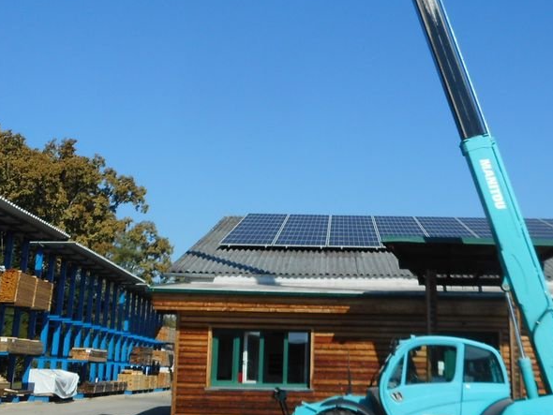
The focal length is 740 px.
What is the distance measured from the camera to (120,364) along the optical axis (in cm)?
5232

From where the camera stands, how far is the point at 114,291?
50.1m

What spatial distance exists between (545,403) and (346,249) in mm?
11159

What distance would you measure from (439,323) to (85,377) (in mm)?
33549

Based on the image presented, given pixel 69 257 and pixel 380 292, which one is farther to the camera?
pixel 69 257

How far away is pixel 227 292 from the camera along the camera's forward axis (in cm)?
1620

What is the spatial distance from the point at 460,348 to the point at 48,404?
2605cm

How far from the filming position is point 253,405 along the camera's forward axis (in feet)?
53.1

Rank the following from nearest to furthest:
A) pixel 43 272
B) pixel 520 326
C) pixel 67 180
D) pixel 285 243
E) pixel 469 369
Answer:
pixel 469 369
pixel 520 326
pixel 285 243
pixel 43 272
pixel 67 180

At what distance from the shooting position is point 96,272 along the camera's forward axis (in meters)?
44.9

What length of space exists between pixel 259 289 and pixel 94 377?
34.2 m

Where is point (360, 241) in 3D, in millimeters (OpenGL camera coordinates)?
(2555, -1014, -22550)

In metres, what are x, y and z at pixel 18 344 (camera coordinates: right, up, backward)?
(-10.66, -5.62, -32.68)

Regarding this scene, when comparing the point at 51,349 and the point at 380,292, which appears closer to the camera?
the point at 380,292

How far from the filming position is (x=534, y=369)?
16.3 m

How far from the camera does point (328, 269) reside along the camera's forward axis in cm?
1995

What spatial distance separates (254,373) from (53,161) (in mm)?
33825

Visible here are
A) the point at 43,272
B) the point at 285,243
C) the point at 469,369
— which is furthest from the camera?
the point at 43,272

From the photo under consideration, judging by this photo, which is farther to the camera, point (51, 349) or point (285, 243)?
point (51, 349)

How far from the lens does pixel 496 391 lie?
12040 millimetres

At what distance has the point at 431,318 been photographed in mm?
15156

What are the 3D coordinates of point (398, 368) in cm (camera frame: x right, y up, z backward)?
(201, -262, -1227)

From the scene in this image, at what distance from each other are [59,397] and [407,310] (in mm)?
24297
